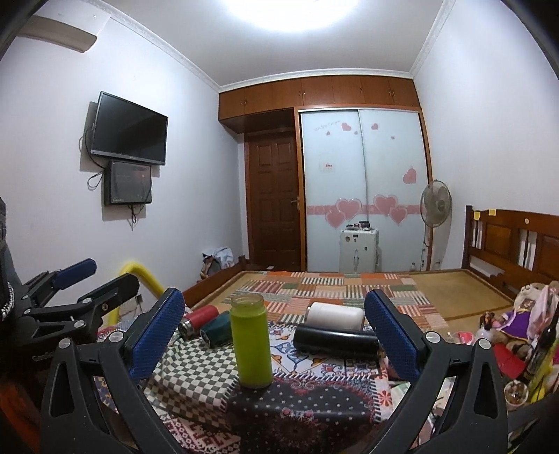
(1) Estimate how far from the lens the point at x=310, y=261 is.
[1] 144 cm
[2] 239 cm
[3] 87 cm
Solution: 2
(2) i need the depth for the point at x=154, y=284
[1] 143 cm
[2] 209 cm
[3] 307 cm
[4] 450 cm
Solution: 1
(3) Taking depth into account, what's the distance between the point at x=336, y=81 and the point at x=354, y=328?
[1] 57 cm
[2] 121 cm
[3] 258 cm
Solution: 3
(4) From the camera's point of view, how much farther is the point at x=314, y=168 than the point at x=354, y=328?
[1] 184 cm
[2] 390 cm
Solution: 1
